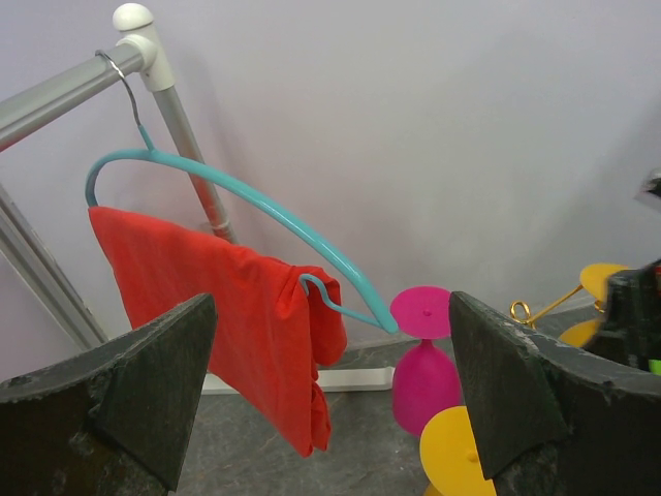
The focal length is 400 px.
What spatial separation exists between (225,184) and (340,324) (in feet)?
0.533

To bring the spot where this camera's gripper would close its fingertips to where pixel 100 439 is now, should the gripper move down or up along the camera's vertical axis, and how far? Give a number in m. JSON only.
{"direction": "down", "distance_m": 0.018}

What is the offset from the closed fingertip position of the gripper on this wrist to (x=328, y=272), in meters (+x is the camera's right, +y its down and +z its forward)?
(-0.010, 0.020, 0.481)

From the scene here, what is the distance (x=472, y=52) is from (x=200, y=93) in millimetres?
315

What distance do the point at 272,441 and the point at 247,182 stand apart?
15.54 inches

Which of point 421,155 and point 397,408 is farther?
point 421,155

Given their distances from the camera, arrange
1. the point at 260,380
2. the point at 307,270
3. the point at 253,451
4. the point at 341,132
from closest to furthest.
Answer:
the point at 307,270 < the point at 260,380 < the point at 341,132 < the point at 253,451

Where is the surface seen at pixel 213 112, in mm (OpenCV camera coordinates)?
(-145, -159, 472)

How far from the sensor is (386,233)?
1.955 feet

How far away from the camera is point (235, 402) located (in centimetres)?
67.7

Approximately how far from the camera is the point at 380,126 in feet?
1.636

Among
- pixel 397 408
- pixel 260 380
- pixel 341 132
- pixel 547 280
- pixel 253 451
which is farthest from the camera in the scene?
pixel 547 280

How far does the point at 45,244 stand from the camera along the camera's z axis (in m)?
0.552

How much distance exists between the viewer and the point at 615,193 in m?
0.611

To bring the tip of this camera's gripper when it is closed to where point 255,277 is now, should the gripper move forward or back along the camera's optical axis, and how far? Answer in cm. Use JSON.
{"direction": "forward", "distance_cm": 17.6}

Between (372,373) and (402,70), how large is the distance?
0.456 meters

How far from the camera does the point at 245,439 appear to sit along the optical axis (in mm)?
624

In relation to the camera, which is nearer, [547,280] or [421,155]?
[421,155]

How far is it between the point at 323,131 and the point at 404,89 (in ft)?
0.354

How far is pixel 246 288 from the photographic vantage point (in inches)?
13.33

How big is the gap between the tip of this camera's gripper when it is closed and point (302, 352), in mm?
196

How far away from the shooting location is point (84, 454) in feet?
0.233

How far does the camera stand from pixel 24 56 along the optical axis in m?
0.419

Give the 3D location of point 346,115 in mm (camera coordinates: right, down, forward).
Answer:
(12, -160, 487)

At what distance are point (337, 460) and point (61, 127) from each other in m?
0.565

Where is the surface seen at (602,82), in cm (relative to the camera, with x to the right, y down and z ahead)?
(33.5, -20.8, 50.1)

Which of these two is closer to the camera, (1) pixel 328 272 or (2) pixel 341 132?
(2) pixel 341 132
